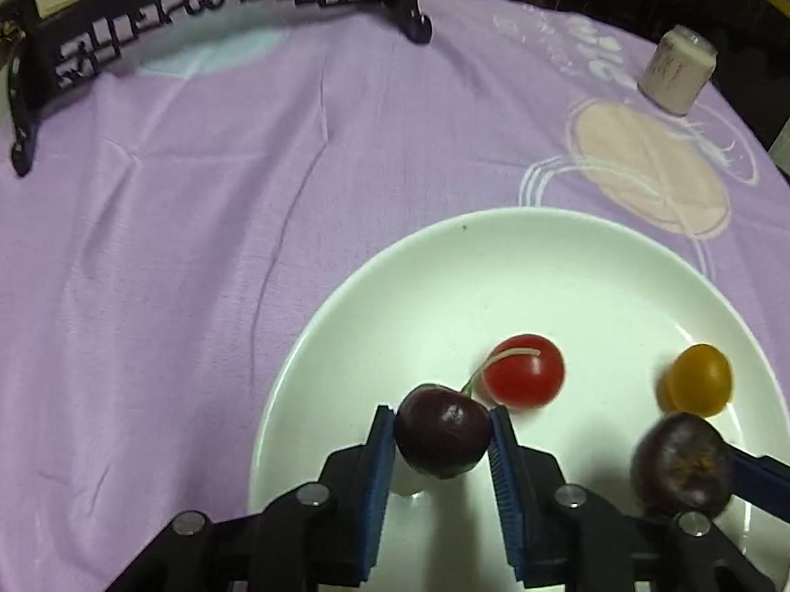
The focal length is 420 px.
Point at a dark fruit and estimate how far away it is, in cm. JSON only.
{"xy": [441, 429], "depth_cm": 10.4}
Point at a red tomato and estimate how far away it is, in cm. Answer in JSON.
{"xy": [520, 381], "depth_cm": 15.0}
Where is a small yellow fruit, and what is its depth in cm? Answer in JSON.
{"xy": [701, 377], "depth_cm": 16.3}
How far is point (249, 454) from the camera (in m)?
0.14
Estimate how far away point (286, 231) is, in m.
0.20
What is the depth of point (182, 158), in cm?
21.5
